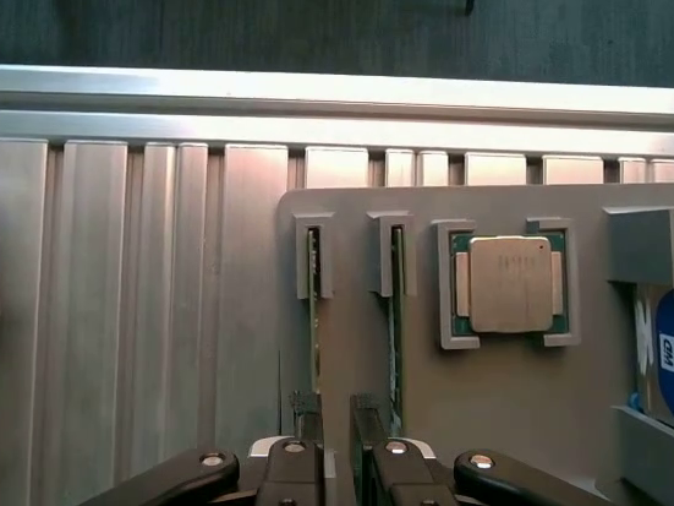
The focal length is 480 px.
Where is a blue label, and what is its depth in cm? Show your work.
Position in the image: (669, 360)
Opposite edges: (665, 296), (670, 411)
Size in the image = sqrt((670 - 665)^2 + (411 - 296)^2) = 115 px
Real size ≈ 4.9 cm
Distance = focal length * real size / size in the image = 480 * 4.9 / 115 = 20.5 cm
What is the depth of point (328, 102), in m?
0.24
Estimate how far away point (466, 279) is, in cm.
21.8
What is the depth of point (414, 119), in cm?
24.7
